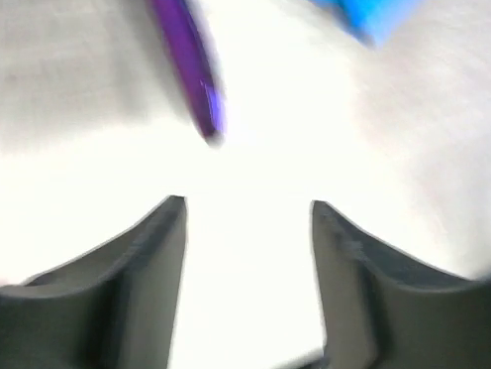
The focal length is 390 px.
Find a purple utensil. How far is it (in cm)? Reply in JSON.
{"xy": [182, 39], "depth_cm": 16.3}
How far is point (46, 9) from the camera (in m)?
0.15
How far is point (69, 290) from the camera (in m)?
0.06
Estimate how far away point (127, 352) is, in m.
0.08
